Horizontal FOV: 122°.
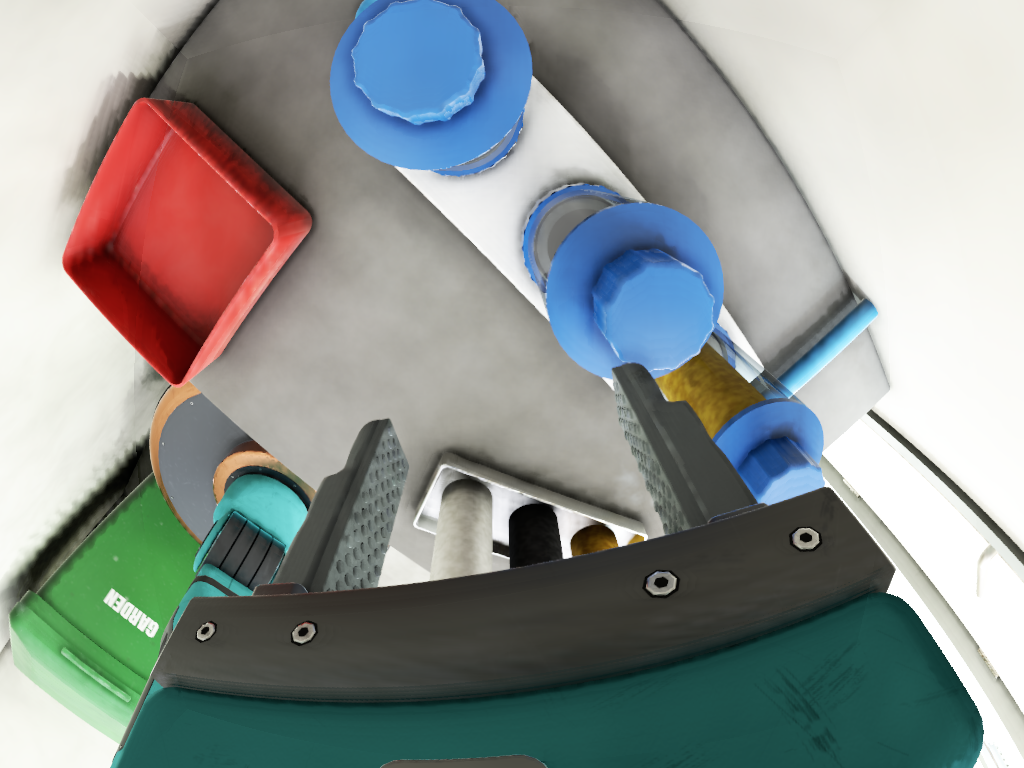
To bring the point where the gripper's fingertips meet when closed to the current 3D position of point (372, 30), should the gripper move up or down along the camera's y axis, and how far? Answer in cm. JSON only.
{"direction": "up", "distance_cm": 12.1}

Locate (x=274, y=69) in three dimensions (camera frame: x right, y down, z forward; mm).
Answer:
(-186, -247, 289)

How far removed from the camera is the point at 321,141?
0.318 m

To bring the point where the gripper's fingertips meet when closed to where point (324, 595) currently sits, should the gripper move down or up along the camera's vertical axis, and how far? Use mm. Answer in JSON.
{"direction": "down", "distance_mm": 21}

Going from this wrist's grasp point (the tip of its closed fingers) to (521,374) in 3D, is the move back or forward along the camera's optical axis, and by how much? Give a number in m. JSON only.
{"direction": "forward", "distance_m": 0.254}

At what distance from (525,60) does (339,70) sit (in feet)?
0.227

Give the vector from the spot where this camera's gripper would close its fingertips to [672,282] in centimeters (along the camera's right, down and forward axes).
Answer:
(5.7, -4.6, 0.3)

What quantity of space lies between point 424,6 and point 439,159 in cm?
5.8

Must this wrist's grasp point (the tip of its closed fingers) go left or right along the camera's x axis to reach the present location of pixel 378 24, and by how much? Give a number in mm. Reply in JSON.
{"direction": "left", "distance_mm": 39}

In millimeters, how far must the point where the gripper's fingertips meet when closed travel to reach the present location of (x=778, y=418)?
146

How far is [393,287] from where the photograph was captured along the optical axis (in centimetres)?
37.1

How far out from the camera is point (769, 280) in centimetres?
37.4

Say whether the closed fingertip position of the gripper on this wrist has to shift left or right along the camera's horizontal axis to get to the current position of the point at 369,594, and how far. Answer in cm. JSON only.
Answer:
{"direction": "left", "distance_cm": 1.9}

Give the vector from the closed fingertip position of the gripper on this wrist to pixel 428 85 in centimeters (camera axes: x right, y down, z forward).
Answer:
(-2.3, -10.3, -2.6)

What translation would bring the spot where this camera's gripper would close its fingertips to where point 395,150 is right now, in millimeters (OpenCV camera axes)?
(-41, -97, 7)

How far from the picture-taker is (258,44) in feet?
0.910

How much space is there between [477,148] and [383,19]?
60mm

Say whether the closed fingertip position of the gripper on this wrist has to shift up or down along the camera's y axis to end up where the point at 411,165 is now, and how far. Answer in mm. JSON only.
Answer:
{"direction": "up", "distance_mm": 92}

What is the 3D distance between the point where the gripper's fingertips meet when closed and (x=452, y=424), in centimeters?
27.9

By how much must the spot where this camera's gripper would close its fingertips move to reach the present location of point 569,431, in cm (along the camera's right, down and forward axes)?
(5.4, 3.2, 27.9)
